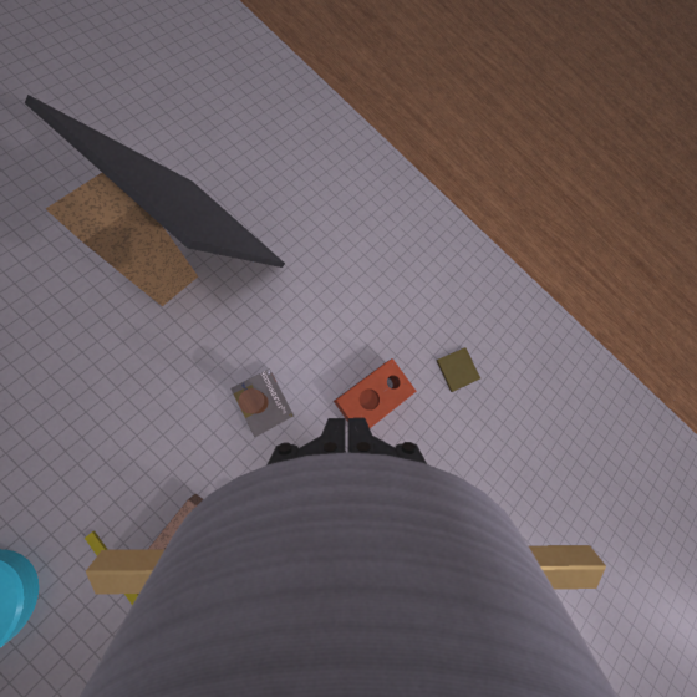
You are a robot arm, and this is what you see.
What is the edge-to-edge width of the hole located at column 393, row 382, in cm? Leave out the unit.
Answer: 1.8
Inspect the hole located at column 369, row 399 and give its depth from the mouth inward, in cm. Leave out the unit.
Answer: 0.9
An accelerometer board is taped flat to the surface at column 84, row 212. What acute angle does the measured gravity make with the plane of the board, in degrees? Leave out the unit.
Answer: 90
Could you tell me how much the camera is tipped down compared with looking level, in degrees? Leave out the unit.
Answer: 74
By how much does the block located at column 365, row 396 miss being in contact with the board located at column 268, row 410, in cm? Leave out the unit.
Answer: 5.2
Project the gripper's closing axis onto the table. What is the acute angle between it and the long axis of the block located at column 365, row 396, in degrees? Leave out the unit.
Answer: 36
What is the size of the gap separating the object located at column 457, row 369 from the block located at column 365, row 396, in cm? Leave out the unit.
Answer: 5.8
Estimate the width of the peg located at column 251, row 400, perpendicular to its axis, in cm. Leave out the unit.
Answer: 2.5
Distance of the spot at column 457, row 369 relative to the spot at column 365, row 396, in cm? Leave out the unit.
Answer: 14.4
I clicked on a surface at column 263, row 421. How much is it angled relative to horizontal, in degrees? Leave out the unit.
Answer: 0
